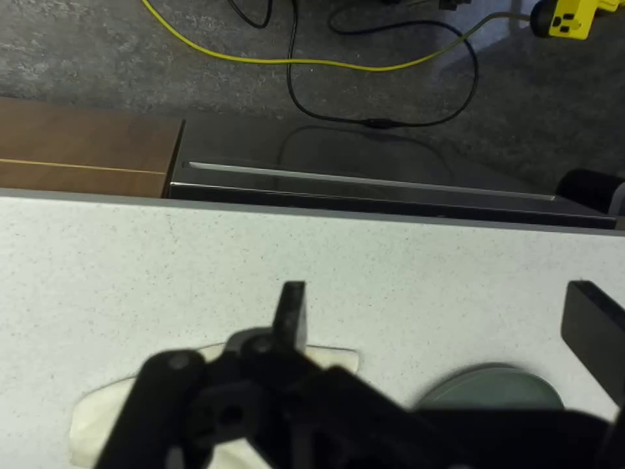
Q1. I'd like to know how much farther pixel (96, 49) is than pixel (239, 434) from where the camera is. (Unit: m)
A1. Approx. 1.070 m

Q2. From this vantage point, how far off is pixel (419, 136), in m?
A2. Approx. 1.436 m

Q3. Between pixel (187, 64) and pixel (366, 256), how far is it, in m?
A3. Approx. 0.935 m

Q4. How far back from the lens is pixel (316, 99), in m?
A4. Approx. 1.337 m

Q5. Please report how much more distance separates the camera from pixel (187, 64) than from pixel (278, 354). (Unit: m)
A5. Approx. 1.127 m

